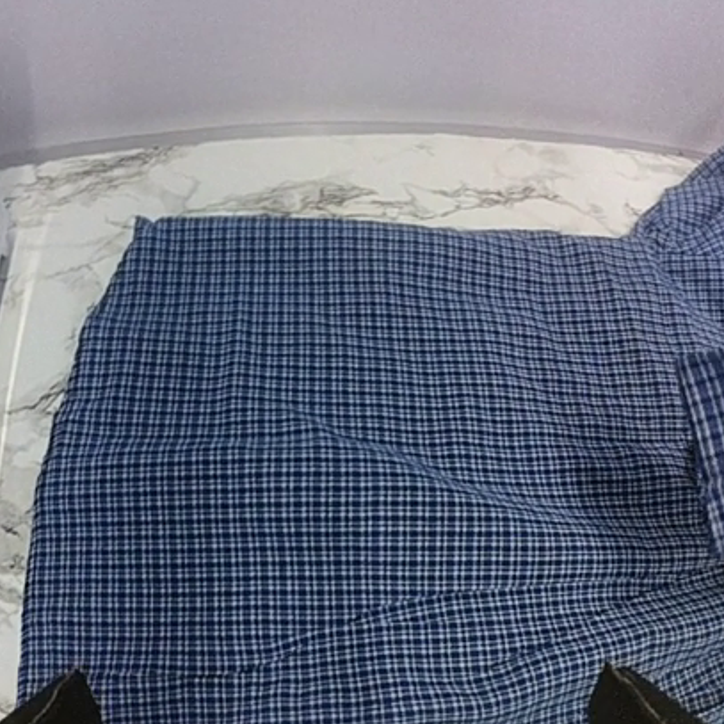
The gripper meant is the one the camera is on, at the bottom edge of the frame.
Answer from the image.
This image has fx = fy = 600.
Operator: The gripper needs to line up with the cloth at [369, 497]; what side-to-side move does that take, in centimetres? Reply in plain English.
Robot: From here, 1.3 centimetres right.
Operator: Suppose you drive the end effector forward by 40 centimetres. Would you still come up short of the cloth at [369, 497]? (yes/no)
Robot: no
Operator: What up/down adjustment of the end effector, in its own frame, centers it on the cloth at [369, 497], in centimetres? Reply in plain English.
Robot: Move the gripper 7.2 centimetres down.
